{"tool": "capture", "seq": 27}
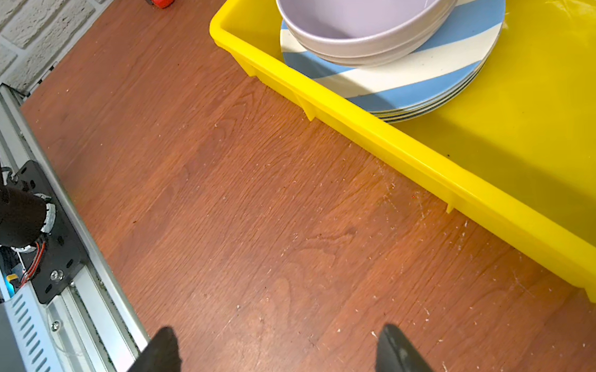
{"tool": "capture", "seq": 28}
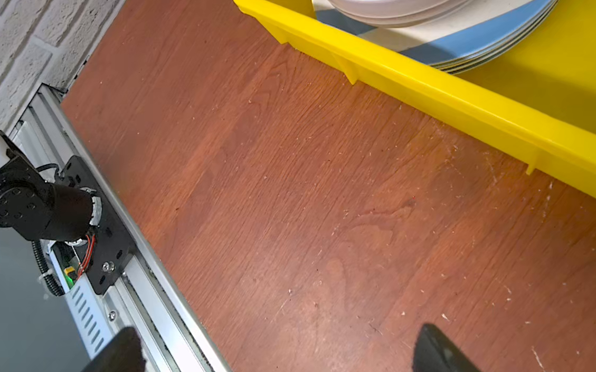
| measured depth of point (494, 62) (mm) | 281 |
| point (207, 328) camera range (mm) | 360 |
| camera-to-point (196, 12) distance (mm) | 468 |
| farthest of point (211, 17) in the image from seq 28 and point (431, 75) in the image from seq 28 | point (211, 17) in the image from seq 28 |
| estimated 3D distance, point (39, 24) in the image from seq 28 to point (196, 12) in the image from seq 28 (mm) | 319 |
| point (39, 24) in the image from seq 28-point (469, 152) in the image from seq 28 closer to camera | point (469, 152) in the image from seq 28 |
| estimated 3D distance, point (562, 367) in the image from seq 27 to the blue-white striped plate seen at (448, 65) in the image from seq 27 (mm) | 216 |
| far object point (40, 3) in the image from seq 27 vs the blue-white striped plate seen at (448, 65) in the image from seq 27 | point (40, 3) in the image from seq 27 |
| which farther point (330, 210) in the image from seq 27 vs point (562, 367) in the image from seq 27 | point (330, 210) in the image from seq 27 |
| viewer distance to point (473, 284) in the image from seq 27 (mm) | 294 |
